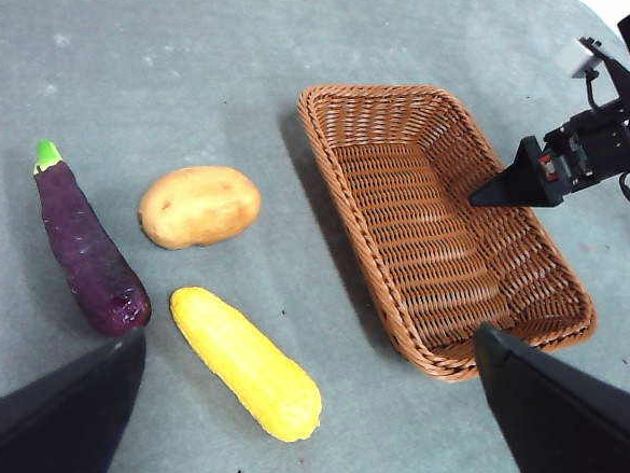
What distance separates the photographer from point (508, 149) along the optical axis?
62.2 cm

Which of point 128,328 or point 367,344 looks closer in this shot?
point 128,328

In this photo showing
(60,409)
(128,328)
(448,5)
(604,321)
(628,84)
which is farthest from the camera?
(448,5)

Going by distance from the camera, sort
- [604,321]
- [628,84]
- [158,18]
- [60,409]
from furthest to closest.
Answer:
1. [158,18]
2. [604,321]
3. [628,84]
4. [60,409]

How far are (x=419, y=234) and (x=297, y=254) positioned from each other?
0.422ft

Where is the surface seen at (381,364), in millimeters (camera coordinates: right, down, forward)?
(54, 104, 395)

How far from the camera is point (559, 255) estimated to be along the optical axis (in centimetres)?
44.0

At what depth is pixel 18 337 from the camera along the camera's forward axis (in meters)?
0.322

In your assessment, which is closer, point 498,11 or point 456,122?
point 456,122

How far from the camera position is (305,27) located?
0.631 m

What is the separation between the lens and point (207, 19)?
57.6 centimetres

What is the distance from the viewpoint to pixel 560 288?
1.411 feet

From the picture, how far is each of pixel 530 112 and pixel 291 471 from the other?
1.903 feet

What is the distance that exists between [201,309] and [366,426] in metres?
0.150

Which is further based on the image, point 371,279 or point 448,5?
point 448,5

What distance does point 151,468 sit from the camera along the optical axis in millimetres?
304

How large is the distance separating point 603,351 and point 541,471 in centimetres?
44.7

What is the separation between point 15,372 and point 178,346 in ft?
0.331

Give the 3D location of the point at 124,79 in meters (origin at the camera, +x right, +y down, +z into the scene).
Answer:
(-0.187, -0.154, 0.482)

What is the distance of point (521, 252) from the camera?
1.505 ft

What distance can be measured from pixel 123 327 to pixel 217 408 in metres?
0.085

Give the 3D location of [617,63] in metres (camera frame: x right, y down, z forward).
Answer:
(0.227, -0.130, 0.372)

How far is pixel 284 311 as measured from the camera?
1.296ft
